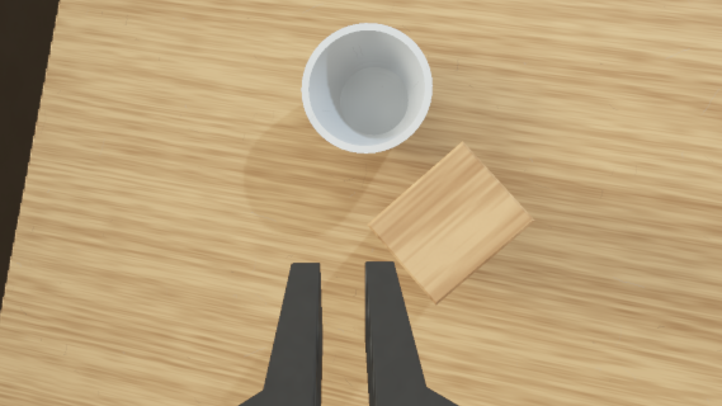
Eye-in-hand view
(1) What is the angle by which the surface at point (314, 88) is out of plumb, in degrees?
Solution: 11
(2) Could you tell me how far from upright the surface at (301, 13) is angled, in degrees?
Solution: 90
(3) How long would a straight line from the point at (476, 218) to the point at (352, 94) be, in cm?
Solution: 11
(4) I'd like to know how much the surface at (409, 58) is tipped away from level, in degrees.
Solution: 78
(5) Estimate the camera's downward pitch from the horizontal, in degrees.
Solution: 84
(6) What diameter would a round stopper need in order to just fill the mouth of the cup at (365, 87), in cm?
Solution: 5
